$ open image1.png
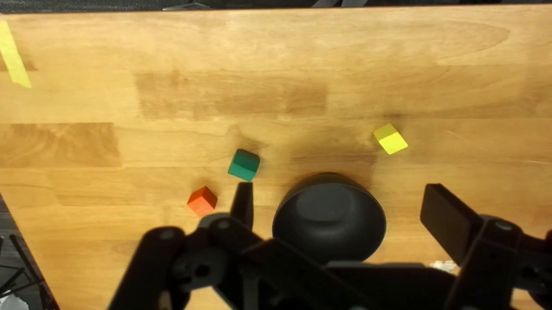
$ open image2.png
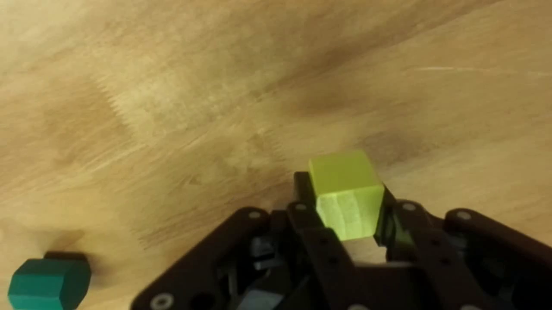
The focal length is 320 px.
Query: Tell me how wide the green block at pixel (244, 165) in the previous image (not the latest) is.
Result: about 3.9 cm
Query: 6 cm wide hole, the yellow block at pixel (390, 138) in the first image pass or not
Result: yes
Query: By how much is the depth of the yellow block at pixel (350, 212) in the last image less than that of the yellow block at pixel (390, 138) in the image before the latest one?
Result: 30.0 cm
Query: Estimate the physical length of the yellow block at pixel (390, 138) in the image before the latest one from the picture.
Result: about 4.3 cm
